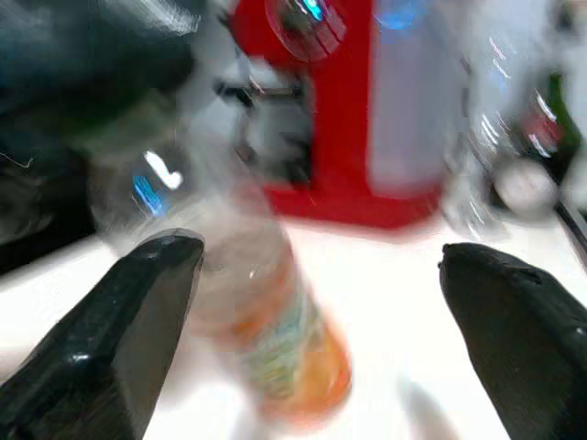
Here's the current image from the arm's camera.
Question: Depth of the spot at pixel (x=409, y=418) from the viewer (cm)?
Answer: 19.7

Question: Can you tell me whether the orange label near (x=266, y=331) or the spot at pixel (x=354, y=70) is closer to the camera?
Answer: orange label near (x=266, y=331)

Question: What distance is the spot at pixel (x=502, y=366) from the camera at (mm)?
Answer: 76

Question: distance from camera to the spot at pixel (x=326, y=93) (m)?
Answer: 0.391

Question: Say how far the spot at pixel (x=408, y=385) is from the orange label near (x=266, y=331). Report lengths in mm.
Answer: 111

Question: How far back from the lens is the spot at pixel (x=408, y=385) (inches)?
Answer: 8.5

